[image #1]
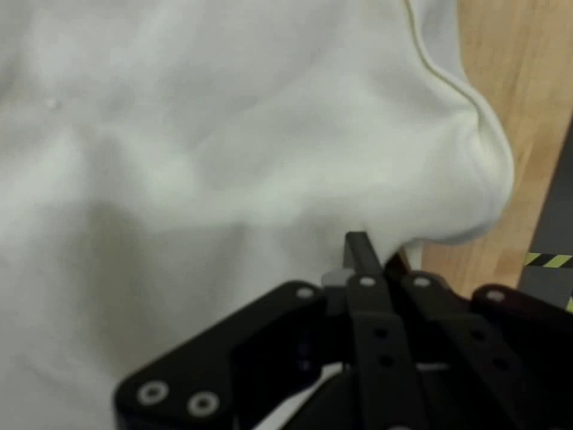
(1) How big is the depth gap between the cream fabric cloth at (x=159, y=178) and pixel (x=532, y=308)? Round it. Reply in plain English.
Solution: Along the optical axis, the cream fabric cloth at (x=159, y=178) is offset behind pixel (x=532, y=308) by 3 inches.
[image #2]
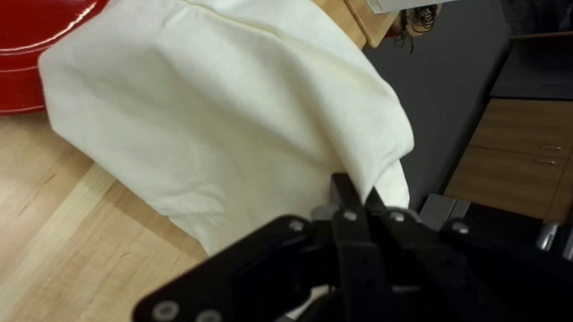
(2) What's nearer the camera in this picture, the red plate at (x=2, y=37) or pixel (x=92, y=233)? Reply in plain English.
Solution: Between pixel (x=92, y=233) and the red plate at (x=2, y=37), the nearer to the camera turns out to be the red plate at (x=2, y=37).
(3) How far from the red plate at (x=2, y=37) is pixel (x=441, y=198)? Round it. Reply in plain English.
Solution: A string stretched from pixel (x=441, y=198) to the red plate at (x=2, y=37) would measure 98 inches.
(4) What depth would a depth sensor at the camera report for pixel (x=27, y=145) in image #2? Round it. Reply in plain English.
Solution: Looking through the camera, pixel (x=27, y=145) in image #2 is about 13 inches away.
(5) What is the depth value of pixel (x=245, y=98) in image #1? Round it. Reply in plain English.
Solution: The camera sees pixel (x=245, y=98) in image #1 at a depth of 7 inches.
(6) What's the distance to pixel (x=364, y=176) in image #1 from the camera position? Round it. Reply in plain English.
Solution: The distance from the camera to pixel (x=364, y=176) in image #1 is 7 inches.
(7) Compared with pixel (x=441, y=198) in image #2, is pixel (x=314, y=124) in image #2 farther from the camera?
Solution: no
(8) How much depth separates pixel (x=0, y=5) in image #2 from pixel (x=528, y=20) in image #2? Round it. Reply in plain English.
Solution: Measured from the camera, pixel (x=528, y=20) in image #2 sits behind pixel (x=0, y=5) in image #2 by 107 inches.
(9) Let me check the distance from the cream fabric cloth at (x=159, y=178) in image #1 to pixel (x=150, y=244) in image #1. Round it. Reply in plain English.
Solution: The 3D distance between the cream fabric cloth at (x=159, y=178) in image #1 and pixel (x=150, y=244) in image #1 comes to 1 inch.
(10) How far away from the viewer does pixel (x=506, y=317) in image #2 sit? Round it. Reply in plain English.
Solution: Pixel (x=506, y=317) in image #2 appears at a camera distance of 3 inches.
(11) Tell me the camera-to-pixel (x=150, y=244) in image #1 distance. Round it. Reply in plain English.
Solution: Pixel (x=150, y=244) in image #1 sits 8 inches from the camera.
